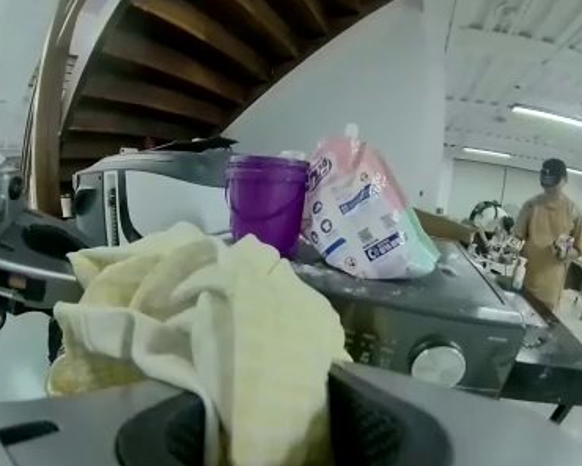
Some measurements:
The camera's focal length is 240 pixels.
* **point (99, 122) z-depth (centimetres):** 120.2
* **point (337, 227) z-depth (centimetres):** 35.6
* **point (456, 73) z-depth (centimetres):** 230.9
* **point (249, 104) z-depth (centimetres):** 181.8
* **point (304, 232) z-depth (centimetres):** 43.2
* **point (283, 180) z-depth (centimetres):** 39.5
